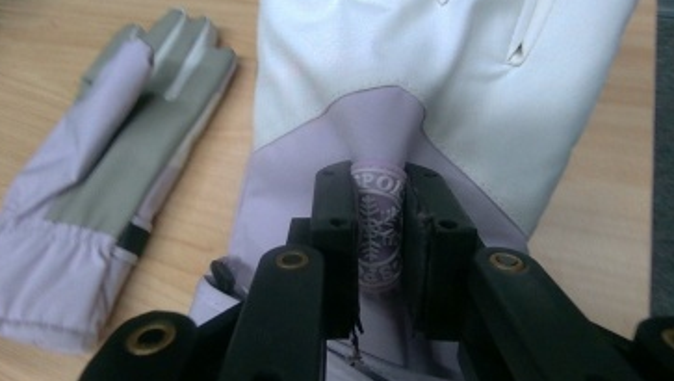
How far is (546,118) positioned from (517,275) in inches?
3.74

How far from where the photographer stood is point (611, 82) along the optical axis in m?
0.24

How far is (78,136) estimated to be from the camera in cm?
24.5

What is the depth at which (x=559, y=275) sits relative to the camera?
0.671ft

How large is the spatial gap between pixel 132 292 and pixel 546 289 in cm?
24.0

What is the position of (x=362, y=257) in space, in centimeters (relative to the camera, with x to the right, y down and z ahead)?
(0.6, 1.6, 9.8)

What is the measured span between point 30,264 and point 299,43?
20.1cm

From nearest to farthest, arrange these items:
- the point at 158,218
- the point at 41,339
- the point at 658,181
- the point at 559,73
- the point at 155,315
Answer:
the point at 155,315 < the point at 559,73 < the point at 41,339 < the point at 158,218 < the point at 658,181

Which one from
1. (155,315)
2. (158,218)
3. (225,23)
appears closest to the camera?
(155,315)

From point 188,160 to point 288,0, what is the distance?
0.506ft

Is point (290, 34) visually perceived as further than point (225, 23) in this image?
No

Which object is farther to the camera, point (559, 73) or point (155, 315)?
point (559, 73)

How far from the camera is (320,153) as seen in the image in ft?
0.45

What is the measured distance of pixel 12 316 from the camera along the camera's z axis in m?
0.21

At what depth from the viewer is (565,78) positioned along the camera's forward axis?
0.14 meters

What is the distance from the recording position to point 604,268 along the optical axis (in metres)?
0.20

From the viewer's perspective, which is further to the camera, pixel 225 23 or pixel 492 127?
pixel 225 23

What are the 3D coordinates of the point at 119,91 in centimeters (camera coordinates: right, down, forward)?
(-13.2, -6.0, 24.1)

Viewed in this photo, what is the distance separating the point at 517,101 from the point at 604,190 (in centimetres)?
11.6

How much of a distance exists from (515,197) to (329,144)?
0.225 ft

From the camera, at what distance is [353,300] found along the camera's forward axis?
8.1cm

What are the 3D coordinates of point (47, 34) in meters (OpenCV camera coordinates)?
(-0.270, -0.146, 0.368)

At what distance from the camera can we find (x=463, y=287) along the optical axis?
0.257ft
